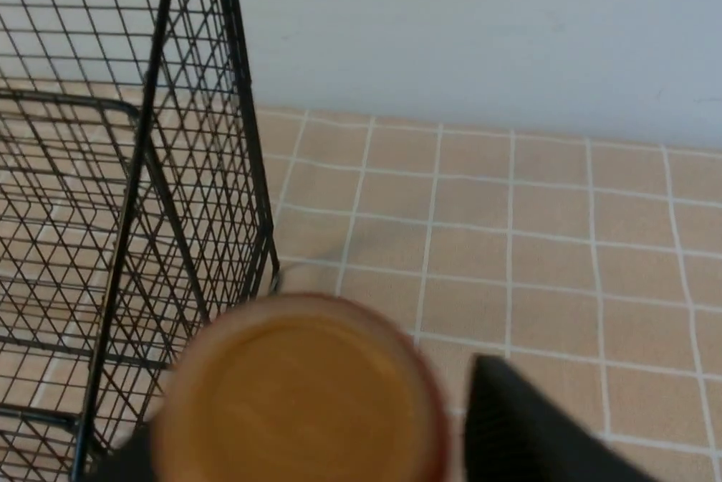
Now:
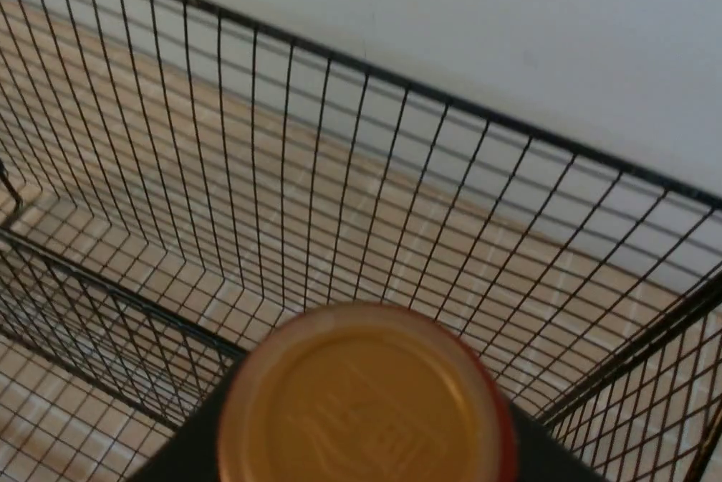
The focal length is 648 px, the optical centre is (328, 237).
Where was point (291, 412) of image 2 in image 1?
moved
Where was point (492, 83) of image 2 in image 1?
out of view
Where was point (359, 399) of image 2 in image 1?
moved
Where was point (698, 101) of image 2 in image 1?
out of view
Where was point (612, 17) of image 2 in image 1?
out of view
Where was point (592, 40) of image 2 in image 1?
out of view
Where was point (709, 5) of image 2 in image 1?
out of view
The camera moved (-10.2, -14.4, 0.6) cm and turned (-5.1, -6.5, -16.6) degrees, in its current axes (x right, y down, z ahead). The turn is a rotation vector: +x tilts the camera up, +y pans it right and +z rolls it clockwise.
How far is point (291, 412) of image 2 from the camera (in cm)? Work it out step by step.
Same point in image 1: it moved, so can't triangulate
Depth by eye ≈ 7.4 cm
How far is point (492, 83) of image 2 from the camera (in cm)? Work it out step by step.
Same point in image 1: out of view, so can't triangulate
Depth by eye ≈ 39.9 cm
